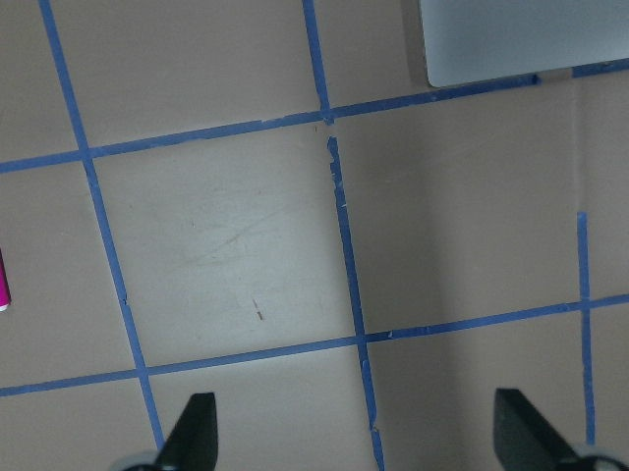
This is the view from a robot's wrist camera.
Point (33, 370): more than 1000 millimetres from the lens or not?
No.

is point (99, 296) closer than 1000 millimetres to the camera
Yes.

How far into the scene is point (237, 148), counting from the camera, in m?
It's 0.447 metres away.

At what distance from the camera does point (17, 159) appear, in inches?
The depth is 17.6 inches.

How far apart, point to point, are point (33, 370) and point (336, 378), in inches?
13.1 inches or so.

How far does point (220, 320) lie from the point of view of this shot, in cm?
Roughly 48.8 centimetres from the viewpoint.

